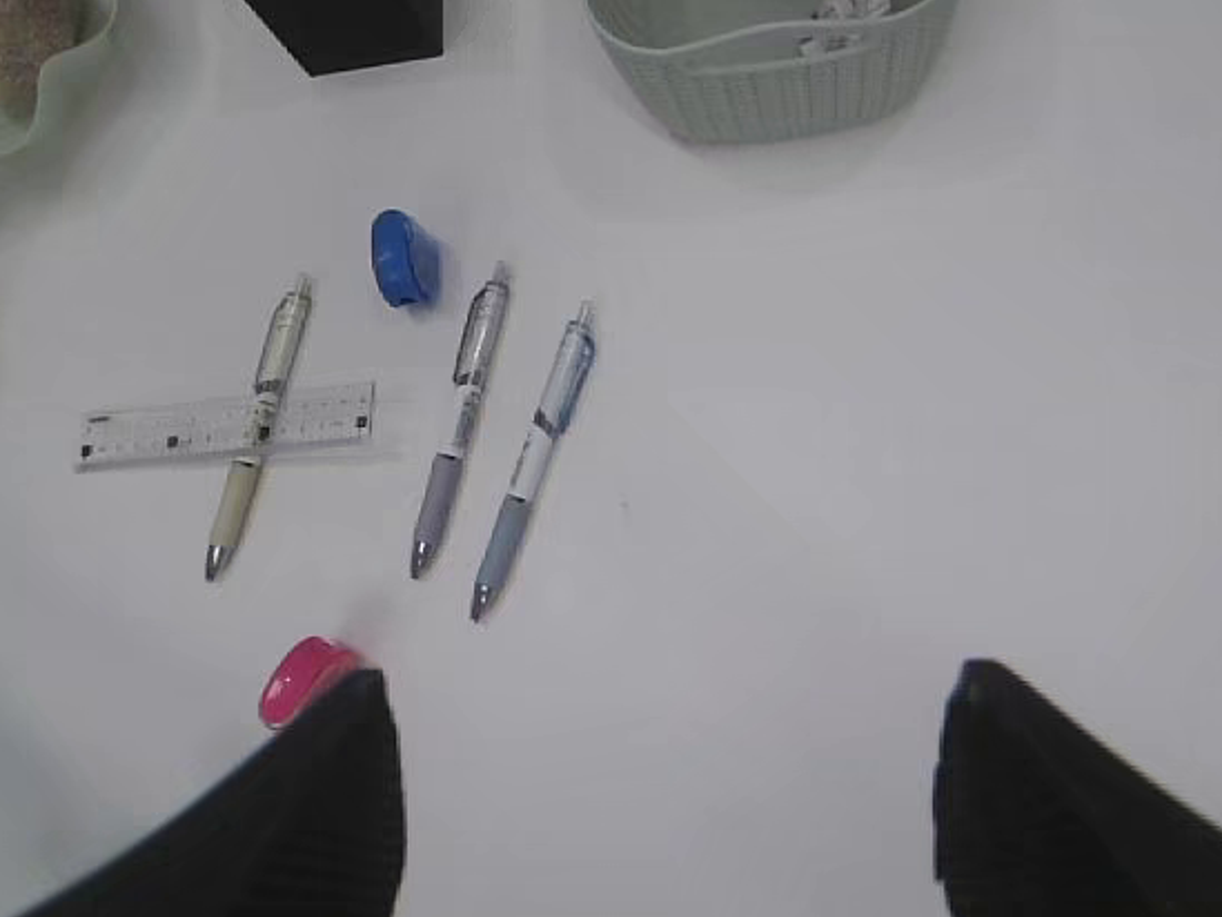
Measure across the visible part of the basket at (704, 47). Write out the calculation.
Actual span ~ 13.1 cm
Opposite edges: (613, 58), (933, 58)
Apparent span = 933 - 613 = 320 px
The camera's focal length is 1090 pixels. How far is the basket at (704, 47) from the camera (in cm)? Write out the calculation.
Distance = focal length * actual span / apparent span = 1090 * 13.1 / 320 = 44.6 cm
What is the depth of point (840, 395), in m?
0.468
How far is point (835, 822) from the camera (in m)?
0.428
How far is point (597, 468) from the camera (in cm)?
48.0
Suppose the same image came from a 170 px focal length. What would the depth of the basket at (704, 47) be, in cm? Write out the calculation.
Distance = focal length * actual span / apparent span = 170 * 13.1 / 320 = 7.0 cm
